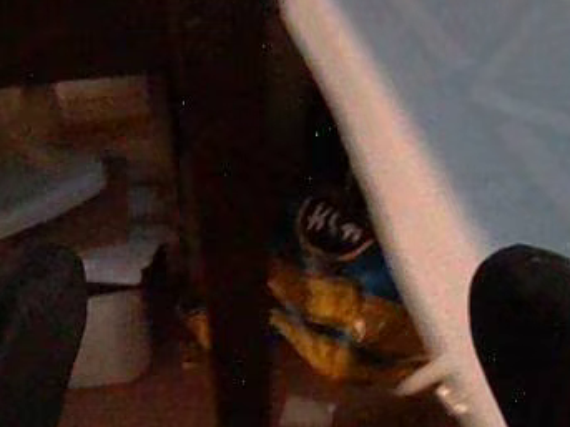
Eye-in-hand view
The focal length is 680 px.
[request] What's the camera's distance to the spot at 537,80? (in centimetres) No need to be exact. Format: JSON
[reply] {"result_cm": 23}
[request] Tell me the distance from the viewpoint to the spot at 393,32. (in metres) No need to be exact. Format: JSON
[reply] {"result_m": 0.27}
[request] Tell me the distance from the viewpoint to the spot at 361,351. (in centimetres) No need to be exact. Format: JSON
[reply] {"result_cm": 83}
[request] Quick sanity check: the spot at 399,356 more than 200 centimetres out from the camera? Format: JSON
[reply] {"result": false}
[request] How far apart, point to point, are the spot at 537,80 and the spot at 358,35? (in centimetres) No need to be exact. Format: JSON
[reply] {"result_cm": 7}
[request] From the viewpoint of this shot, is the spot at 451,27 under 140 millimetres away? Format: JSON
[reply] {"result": false}
